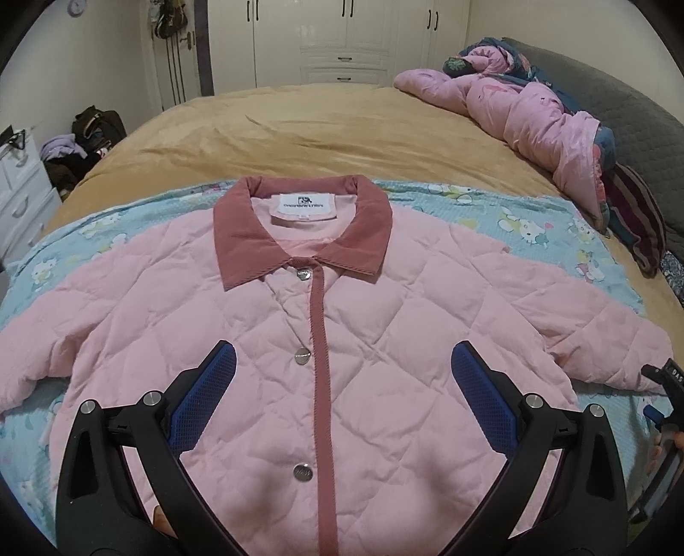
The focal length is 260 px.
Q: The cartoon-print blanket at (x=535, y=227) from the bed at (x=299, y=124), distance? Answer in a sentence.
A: The estimated distance from the bed at (x=299, y=124) to the cartoon-print blanket at (x=535, y=227) is 0.648 m.
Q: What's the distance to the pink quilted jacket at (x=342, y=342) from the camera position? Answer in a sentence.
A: The camera sees the pink quilted jacket at (x=342, y=342) at a depth of 0.225 m.
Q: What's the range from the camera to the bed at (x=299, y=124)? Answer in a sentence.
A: The estimated depth of the bed at (x=299, y=124) from the camera is 0.659 m.
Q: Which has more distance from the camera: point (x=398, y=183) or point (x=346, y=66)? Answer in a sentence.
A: Between point (x=346, y=66) and point (x=398, y=183), the object deeper in the scene is point (x=346, y=66).
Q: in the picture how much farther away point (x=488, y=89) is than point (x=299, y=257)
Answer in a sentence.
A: How much farther point (x=488, y=89) is than point (x=299, y=257) from the camera: 0.458 m.
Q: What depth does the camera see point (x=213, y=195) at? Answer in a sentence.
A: The distance from the camera to point (x=213, y=195) is 0.378 m.
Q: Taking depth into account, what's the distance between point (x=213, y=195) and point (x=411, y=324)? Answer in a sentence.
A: A string stretched from point (x=213, y=195) to point (x=411, y=324) would measure 0.352 m.
